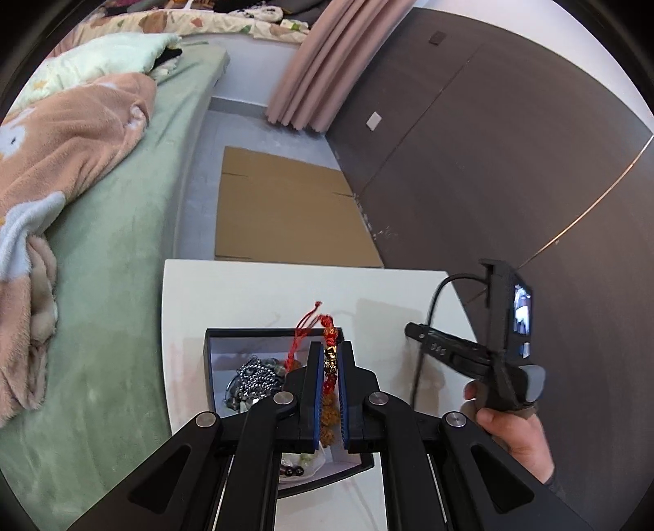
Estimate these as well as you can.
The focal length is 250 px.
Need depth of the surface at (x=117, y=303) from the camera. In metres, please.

About 0.167 m.

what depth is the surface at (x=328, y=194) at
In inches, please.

About 46.8 in.

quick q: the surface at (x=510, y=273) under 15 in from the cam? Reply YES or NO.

YES.

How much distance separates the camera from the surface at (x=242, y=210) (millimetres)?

About 888 mm.

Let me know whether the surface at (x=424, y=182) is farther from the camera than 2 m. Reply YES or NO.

NO.

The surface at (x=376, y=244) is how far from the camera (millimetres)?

About 1138 mm.

